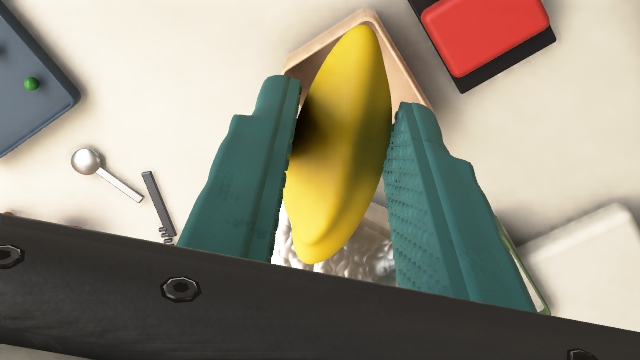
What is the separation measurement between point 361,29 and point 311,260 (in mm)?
81

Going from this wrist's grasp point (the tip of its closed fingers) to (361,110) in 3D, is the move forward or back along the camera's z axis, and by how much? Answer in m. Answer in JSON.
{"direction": "back", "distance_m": 0.018}

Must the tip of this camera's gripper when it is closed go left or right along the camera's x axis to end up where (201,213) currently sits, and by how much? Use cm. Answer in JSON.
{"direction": "left", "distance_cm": 2.8}

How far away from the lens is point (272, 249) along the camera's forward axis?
0.10m

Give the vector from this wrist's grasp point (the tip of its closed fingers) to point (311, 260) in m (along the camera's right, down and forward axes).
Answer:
(-0.010, 0.046, 0.017)

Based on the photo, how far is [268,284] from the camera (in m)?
0.07

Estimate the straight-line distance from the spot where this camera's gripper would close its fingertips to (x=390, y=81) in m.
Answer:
0.40

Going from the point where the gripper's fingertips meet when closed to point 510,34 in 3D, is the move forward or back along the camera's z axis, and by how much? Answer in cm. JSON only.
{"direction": "forward", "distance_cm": 32.9}

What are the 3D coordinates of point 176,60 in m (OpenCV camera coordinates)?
(-0.141, -0.118, 0.572)

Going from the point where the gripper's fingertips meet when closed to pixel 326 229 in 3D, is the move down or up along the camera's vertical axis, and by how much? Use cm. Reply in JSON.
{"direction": "down", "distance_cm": 3.3}

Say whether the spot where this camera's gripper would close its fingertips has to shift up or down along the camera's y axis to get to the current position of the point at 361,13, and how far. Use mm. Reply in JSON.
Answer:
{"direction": "up", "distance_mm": 130}

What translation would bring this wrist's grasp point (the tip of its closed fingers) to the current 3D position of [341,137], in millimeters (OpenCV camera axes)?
(-1, 5, -16)

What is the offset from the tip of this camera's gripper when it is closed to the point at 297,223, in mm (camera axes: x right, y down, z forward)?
(-15, 32, 4)

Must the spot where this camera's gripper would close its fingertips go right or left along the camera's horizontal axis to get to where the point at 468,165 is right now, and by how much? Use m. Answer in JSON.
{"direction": "right", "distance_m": 0.030}

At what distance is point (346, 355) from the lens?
0.213 ft

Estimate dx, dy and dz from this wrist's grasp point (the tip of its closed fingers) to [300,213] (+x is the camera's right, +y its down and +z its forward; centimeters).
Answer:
(-1.4, 2.8, 0.1)

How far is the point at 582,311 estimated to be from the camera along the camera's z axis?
65.0 centimetres

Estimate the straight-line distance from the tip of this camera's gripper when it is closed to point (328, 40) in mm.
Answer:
339

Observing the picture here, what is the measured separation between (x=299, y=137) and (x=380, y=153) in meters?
0.03

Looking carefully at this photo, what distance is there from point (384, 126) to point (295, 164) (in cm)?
3.0
